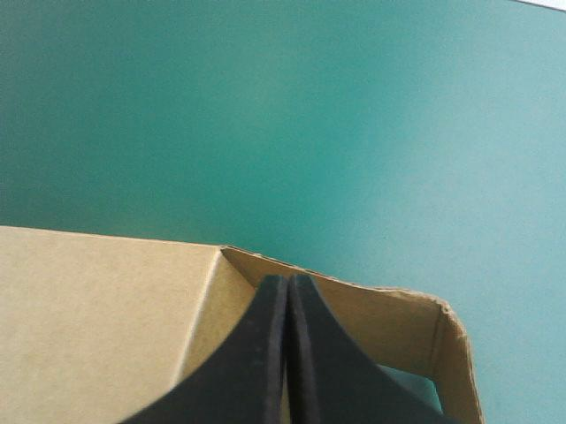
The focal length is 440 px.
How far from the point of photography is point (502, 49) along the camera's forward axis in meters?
0.387

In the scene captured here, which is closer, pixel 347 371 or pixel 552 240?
pixel 347 371

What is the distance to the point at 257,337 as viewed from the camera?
86mm

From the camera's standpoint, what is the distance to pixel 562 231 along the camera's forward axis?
1.079 ft

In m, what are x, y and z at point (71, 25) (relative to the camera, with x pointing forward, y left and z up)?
(0.540, 0.258, 0.204)

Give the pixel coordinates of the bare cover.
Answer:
(266,106)

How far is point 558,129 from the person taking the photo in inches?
13.79

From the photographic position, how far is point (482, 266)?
1.108 ft

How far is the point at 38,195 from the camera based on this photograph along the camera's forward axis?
1.490 feet

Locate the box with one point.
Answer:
[89, 309]

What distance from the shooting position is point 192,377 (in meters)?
0.072

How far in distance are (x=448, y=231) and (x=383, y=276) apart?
0.208 ft

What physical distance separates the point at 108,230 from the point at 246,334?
1.251ft

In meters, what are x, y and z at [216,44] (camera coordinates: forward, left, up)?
(0.480, 0.072, 0.161)

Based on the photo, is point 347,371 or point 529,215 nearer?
point 347,371

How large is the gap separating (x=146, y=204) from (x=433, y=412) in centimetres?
40.4

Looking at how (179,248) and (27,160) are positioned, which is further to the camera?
(27,160)

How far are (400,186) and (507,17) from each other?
18.2 cm

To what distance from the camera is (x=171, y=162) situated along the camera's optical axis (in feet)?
1.460
